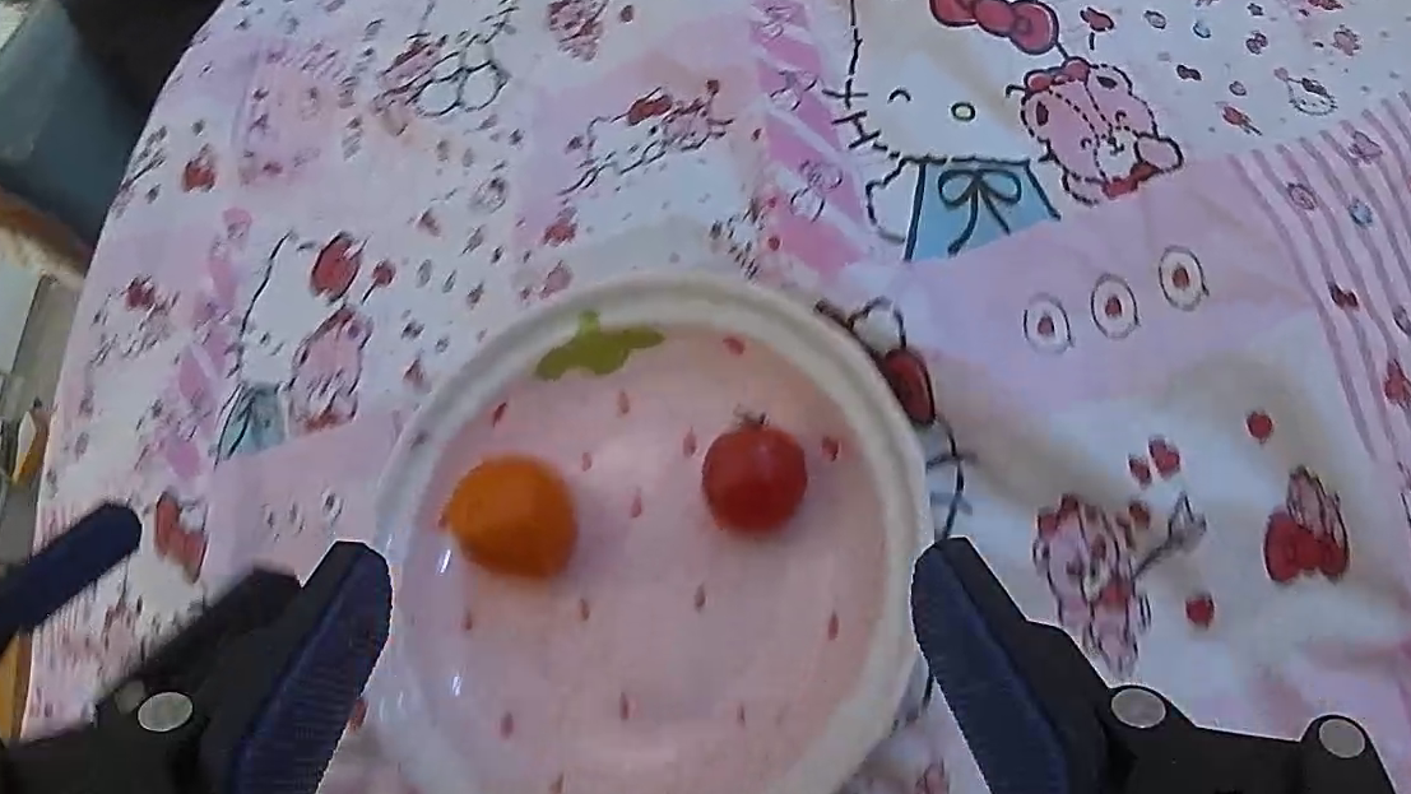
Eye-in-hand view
Operator: Can you confirm whether the round red tomato @ (756,474) is narrower than 7.1 cm?
(A) No
(B) Yes
Robot: B
Operator: Looking from the plate @ (629,721) in the image, is the round red tomato @ (756,474) up or down?
(A) up
(B) down
Robot: A
